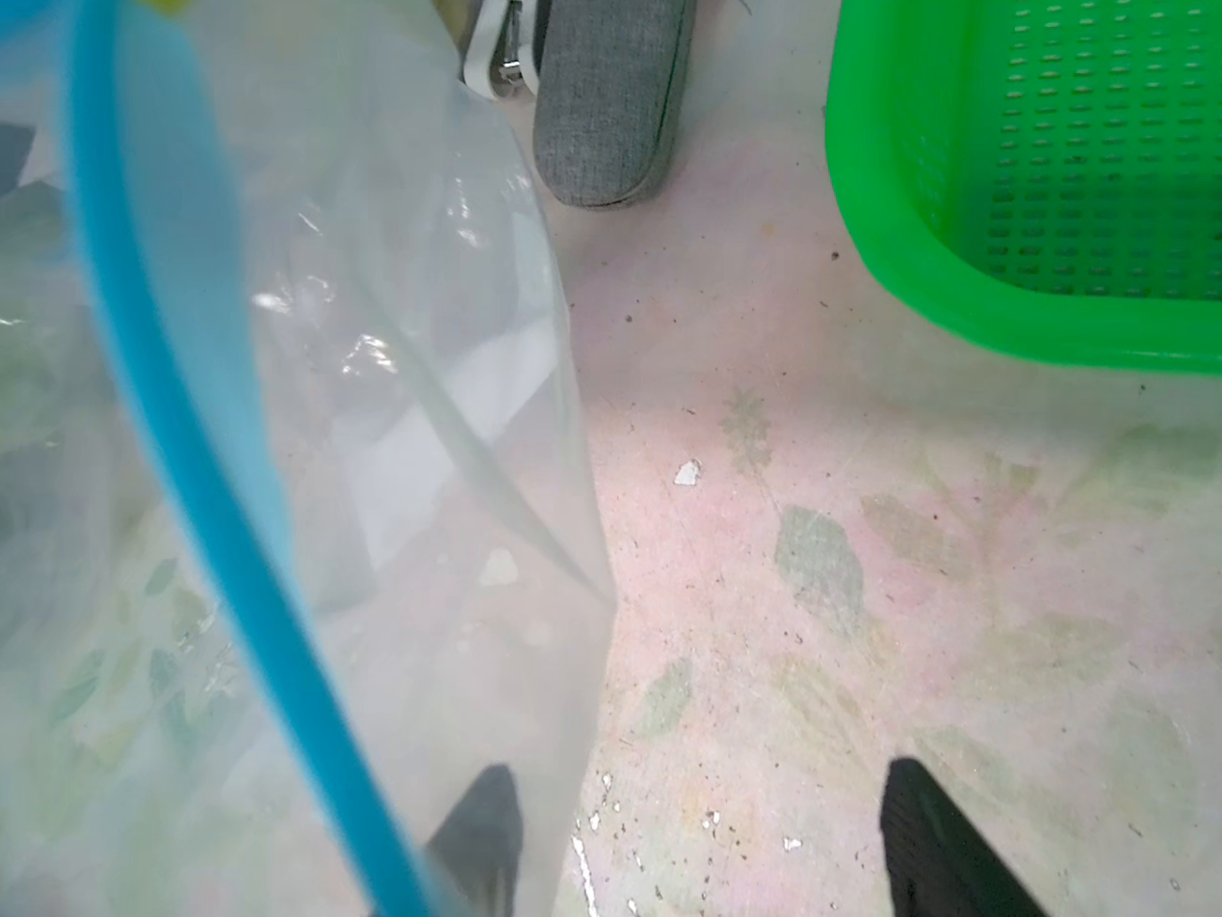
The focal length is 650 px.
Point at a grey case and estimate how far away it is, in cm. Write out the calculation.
Location: (621, 21)
Edges: (550, 19), (689, 41)
Apparent size = √((689 − 550)² + (41 − 19)²) = 141 px
Physical size ≈ 6.4 cm
Depth = focal length × physical size ÷ apparent size = 650 × 6.4 ÷ 141 = 29.5 cm
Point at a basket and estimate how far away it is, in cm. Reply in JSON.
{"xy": [1167, 21], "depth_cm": 24.4}
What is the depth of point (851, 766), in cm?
24.0
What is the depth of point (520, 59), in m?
0.316
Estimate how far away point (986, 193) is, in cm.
25.3
